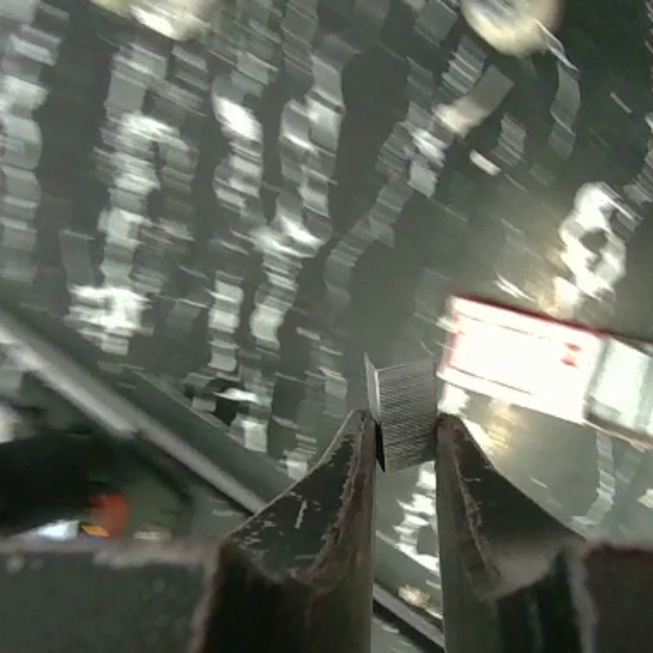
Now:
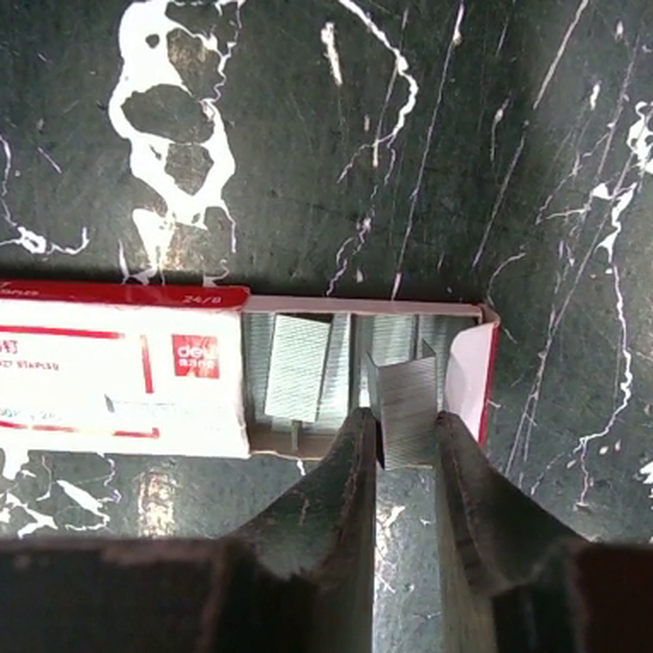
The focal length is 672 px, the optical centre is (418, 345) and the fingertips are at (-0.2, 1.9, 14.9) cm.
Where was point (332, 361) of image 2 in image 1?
[642, 377]
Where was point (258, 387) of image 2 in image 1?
[597, 381]
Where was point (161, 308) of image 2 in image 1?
[562, 326]
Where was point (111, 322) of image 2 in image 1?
[536, 329]
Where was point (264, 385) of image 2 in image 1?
[599, 380]
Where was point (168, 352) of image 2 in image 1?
[560, 350]
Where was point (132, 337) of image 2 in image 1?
[544, 338]
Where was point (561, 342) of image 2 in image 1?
out of view
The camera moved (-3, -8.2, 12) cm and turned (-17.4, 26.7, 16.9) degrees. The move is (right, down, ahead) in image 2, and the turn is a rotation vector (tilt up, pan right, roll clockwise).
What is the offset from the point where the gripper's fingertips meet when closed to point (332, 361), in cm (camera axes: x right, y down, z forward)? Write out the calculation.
In image 1: (642, 377)
Lens distortion: small
Without the rotation = (642, 377) rotated by (17.4, -26.7, -16.9) degrees = (293, 151)
Parallax in y = 151 − 361 = -210 px
Pixels from centre = 151 − 345 = -194 px
Depth = (focal length × move down − pixels from centre × move ahead) / parallax = (672 × (-8.2) − (-194) × 12) / (-210) = (-5510.4 − (-2328)) / (-210) = -3182.4 / (-210) = 15.2 cm
Right of the camera = (x − centre x) × depth / focal length = (332 − 418) × 15.2 / 672 = -1.9 cm
Down from the camera = (y − centre y) × depth / focal length = (361 − 345) × 15.2 / 672 = 0.4 cm
Offset = (right, down, depth) − fingertips = (-1.9, 0.4, 15.2) − (-0.2, 1.9, 14.9) = (-1.7, -1.5, 0.3) cm
Between the fingers? maybe
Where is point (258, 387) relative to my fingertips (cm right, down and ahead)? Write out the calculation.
In image 1: (597, 381)
Lens distortion: small
Without the rotation = (597, 381) rotated by (17.4, -26.7, -16.9) degrees = (252, 165)
Parallax in y = 165 − 387 = -222 px
Pixels from centre = 165 − 345 = -180 px
Depth = (focal length × move down − pixels from centre × move ahead) / parallax = (672 × (-8.2) − (-180) × 12) / (-222) = (-5510.4 − (-2160)) / (-222) = -3350.4 / (-222) = 15.1 cm
Right of the camera = (x − centre x) × depth / focal length = (258 − 418) × 15.1 / 672 = -3.6 cm
Down from the camera = (y − centre y) × depth / focal length = (387 − 345) × 15.1 / 672 = 0.9 cm
Offset = (right, down, depth) − fingertips = (-3.6, 0.9, 15.1) − (-0.2, 1.9, 14.9) = (-3.4, -1.0, 0.2) cm
Between the fingers? maybe
